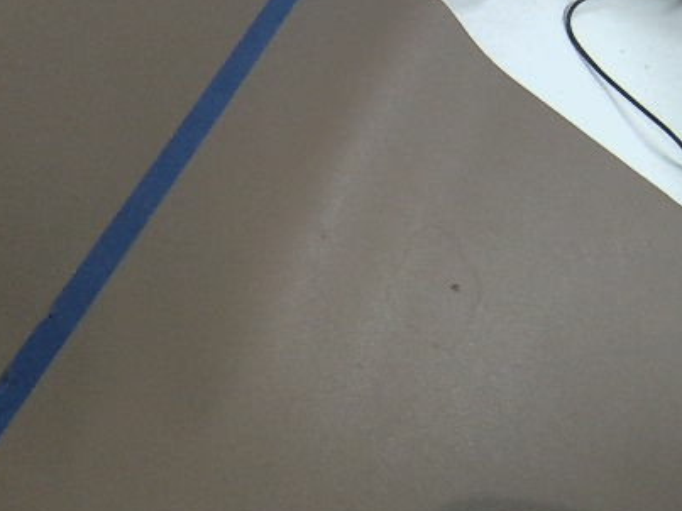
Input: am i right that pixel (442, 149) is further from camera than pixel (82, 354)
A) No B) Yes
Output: B
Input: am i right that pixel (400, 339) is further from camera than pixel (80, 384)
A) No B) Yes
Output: B
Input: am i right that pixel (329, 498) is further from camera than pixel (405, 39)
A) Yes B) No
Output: B
